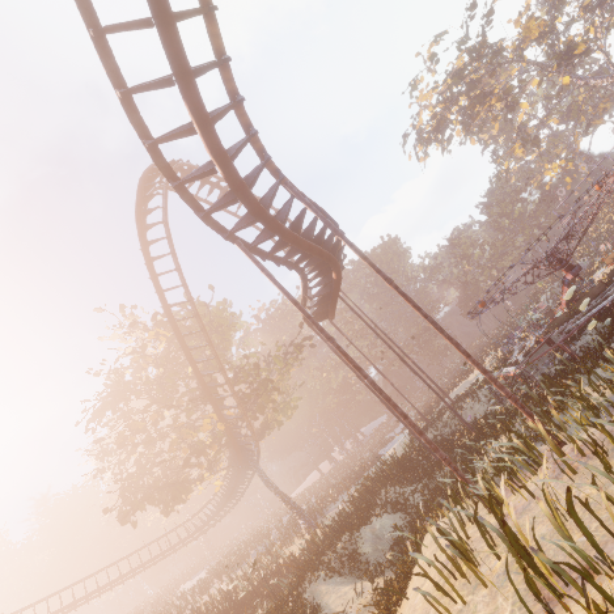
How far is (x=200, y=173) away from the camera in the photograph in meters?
9.42

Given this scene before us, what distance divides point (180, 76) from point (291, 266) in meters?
7.21

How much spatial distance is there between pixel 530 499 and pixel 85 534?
94526 millimetres

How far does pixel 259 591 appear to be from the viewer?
20.2 m

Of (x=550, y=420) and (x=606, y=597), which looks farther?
(x=550, y=420)

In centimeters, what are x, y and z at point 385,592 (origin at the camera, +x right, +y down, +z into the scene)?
(218, 786, 1111)

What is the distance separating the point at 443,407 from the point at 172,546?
30.0 metres

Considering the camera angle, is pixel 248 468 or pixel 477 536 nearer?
pixel 477 536

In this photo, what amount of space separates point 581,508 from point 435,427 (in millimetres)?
20063

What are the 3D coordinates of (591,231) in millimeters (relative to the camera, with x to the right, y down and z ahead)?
(34860, -9242, 48902)

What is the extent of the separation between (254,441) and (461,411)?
1362 cm

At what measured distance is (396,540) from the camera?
14359mm

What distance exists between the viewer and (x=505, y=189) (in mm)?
71464

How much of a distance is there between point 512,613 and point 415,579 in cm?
519

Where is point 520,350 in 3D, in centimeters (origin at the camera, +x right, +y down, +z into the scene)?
(1203, 245, 2254)

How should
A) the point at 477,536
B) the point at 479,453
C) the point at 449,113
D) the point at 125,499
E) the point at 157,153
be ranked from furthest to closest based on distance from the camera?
the point at 449,113 → the point at 125,499 → the point at 479,453 → the point at 157,153 → the point at 477,536

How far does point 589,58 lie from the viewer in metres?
60.3

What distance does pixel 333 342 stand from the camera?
10.6 meters

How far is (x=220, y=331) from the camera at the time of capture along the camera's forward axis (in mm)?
31630

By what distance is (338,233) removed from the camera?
10945 mm

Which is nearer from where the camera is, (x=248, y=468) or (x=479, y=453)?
(x=479, y=453)

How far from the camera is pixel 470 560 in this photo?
6633 millimetres

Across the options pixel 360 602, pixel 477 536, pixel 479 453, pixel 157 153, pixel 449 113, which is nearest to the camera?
pixel 477 536
